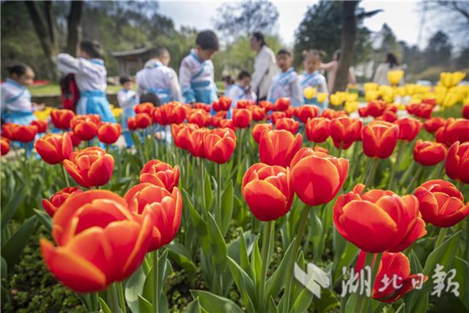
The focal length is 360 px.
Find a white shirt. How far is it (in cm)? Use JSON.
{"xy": [264, 71], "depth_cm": 414.1}
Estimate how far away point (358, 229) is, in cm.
105.0
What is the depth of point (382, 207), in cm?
104.7
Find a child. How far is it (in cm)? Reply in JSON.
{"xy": [89, 79], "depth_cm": 364.4}
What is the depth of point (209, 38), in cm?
341.8
